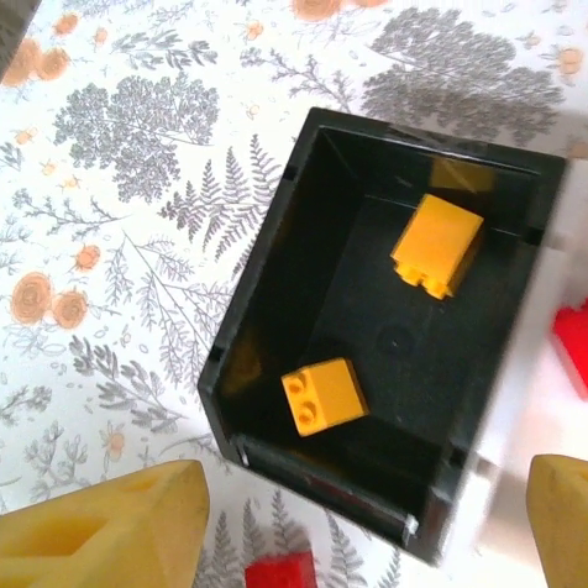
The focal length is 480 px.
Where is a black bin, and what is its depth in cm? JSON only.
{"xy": [321, 295], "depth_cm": 28.3}
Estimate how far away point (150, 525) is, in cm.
7.1
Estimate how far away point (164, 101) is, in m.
0.360
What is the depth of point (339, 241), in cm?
28.2
